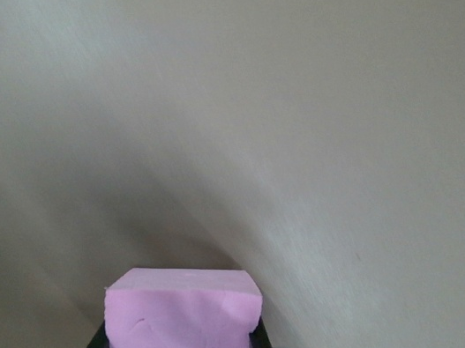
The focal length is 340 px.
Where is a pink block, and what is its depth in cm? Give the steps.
Pixel: (178, 323)
Edges: (109, 341), (248, 342)
Apparent size = √((248 − 109)² + (342 − 341)²) = 139 px
Physical size ≈ 5.3 cm
Distance from the camera = focal length × physical size / apparent size = 340 × 5.3 / 139 = 13.0 cm
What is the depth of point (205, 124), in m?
0.204
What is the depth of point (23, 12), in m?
0.214
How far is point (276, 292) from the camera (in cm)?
19.4
